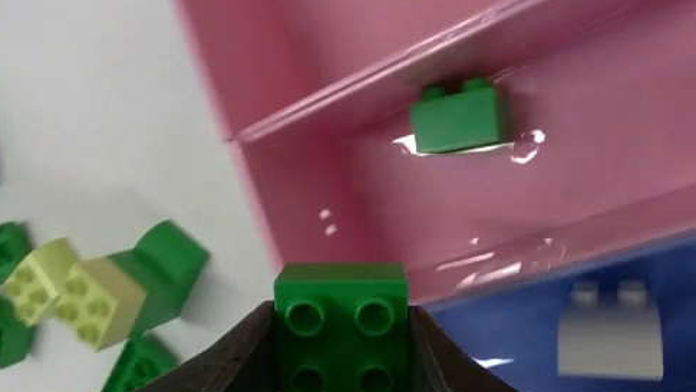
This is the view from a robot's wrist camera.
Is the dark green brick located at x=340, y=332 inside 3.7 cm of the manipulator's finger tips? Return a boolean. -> true
